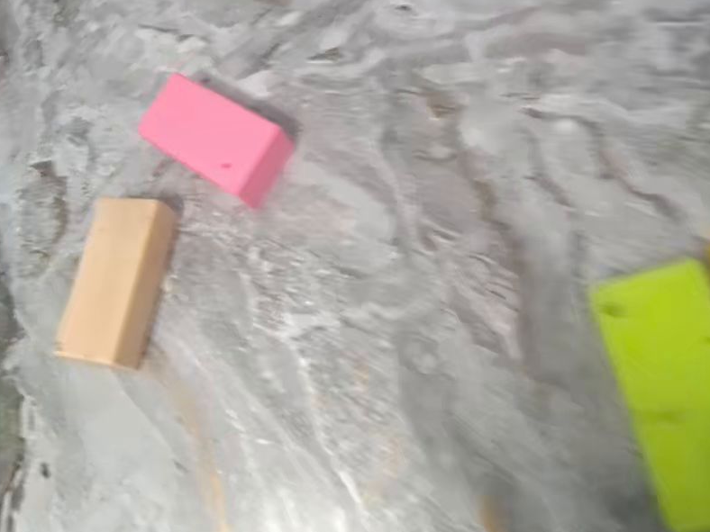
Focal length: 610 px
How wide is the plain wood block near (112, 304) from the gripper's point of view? approx. 3 cm
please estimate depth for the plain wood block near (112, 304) approx. 22 cm
